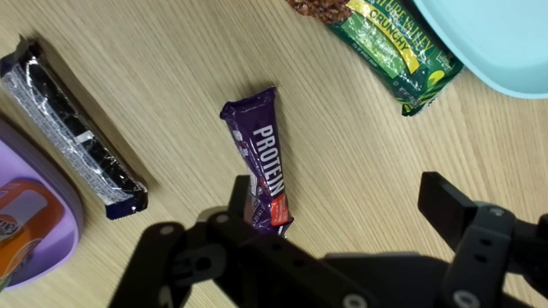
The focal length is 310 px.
Measured from the camera, is the spot at (33, 235) farther than the green bar at (387, 47)?
yes
How far is the purple protein bar at (263, 158) from me, looking through this camera, in centimetres?
24.5 cm
How far is the spot at (272, 123) from where the picture was taken, in centimetres?
24.4 cm
Has the spot at (55, 65) got more than 12 cm of space between it and the camera?
yes
